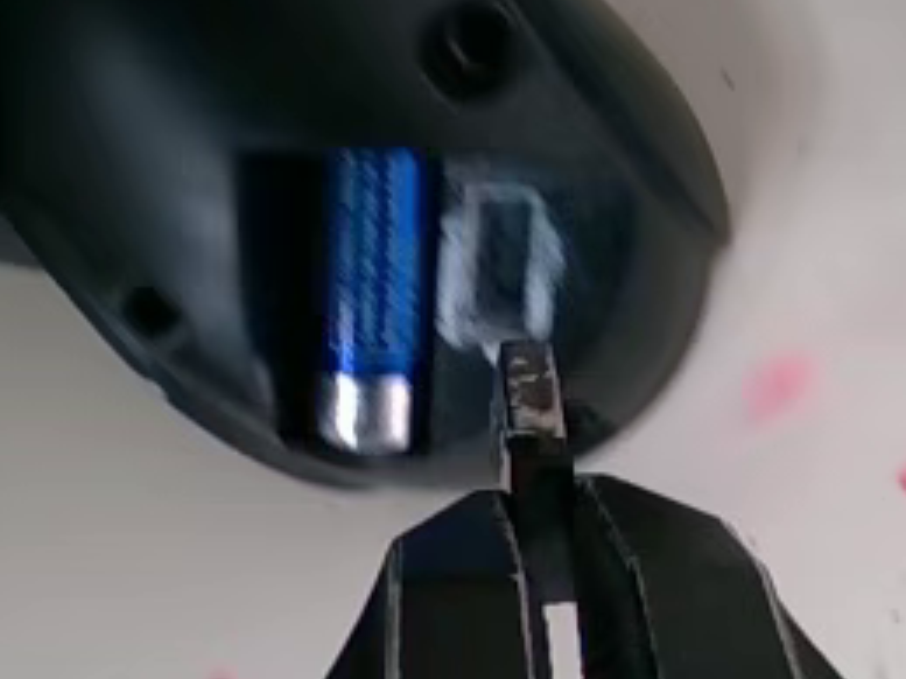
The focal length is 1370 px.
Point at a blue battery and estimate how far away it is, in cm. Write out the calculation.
Pixel: (379, 190)
Opposite edges: (328, 299), (426, 305)
Size in pixels = √((426 − 328)² + (305 − 299)²) = 98 px
True size ≈ 1.0 cm
Depth = focal length × true size ÷ size in pixels = 1370 × 1.0 ÷ 98 = 14.0 cm
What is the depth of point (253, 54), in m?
0.13
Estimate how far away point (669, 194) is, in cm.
14.0
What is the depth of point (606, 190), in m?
0.14
